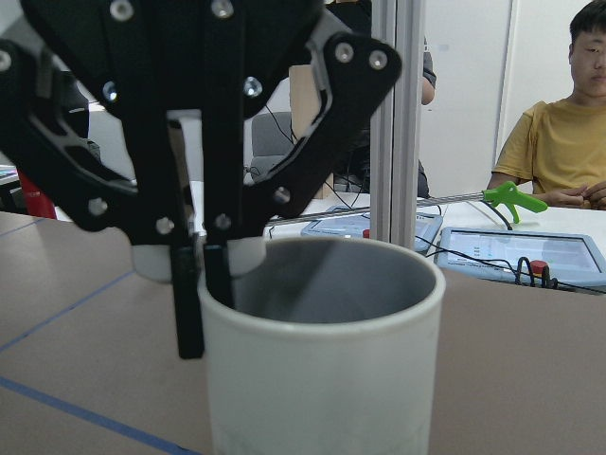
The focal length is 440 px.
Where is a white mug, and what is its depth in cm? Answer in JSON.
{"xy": [323, 350], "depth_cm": 11.2}
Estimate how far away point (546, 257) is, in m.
0.851
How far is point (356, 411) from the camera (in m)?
0.119
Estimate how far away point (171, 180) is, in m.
0.128
